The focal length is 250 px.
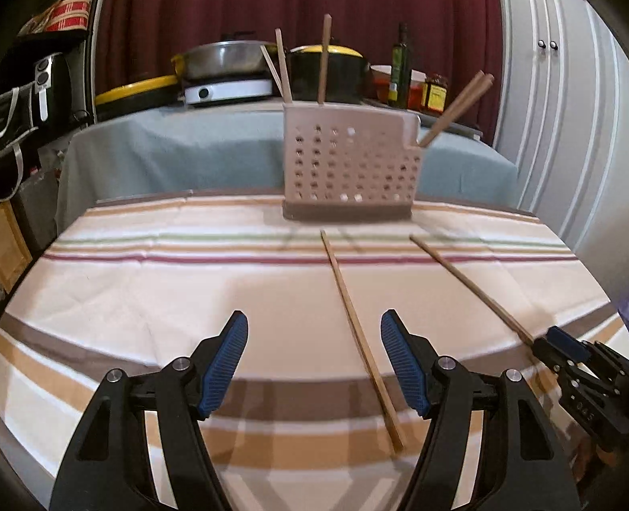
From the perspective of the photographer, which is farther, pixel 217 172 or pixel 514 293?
pixel 217 172

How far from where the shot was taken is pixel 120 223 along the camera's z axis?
30.5 centimetres

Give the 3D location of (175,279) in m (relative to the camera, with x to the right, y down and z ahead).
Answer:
(-0.140, 0.024, 0.221)

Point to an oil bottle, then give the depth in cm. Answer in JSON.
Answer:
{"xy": [399, 63], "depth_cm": 47.6}

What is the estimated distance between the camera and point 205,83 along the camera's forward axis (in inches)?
17.87

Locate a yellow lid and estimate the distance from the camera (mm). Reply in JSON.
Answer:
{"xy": [342, 51], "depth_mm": 466}

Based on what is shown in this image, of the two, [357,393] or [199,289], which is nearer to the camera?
[357,393]

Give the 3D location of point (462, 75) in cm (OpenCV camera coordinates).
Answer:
(61.4, -74.5, 67.7)

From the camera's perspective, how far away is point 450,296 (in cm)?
22.0

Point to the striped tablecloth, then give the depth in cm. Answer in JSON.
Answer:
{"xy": [155, 299], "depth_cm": 19.7}

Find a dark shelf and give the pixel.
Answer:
[53, 40]

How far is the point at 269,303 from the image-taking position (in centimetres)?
20.8

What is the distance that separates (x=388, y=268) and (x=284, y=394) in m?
0.165

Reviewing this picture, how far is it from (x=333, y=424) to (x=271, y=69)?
37.7 cm

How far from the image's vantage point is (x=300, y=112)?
9.32 inches

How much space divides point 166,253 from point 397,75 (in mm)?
668

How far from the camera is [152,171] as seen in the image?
1.531 ft

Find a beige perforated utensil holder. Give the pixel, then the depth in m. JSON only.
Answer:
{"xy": [351, 171], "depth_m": 0.285}

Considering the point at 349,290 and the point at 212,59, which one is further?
the point at 212,59

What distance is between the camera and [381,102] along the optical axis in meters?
0.647

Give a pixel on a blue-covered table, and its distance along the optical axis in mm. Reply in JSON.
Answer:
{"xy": [175, 147], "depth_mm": 442}

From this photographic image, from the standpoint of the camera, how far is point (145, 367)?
0.142 meters

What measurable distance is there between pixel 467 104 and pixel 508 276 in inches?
8.75
